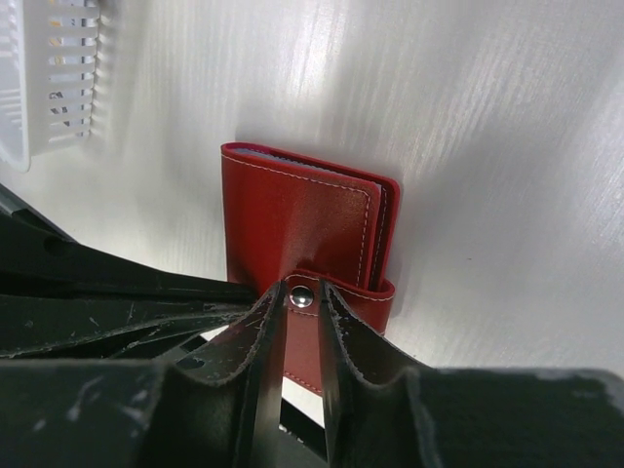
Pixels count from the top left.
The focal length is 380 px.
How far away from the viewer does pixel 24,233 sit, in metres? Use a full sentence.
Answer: Pixel 24,233 has a depth from the camera of 0.126 metres.
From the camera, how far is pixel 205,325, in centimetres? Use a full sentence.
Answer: From the lens, pixel 205,325 is about 17.3 centimetres away.
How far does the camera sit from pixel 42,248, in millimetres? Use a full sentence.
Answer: Pixel 42,248 has a depth from the camera of 129 millimetres.
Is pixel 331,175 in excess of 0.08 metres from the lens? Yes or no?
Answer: Yes.
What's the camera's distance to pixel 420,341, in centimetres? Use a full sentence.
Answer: From where the picture was taken, pixel 420,341 is about 15.1 centimetres away.
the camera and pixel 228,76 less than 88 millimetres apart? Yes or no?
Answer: No.
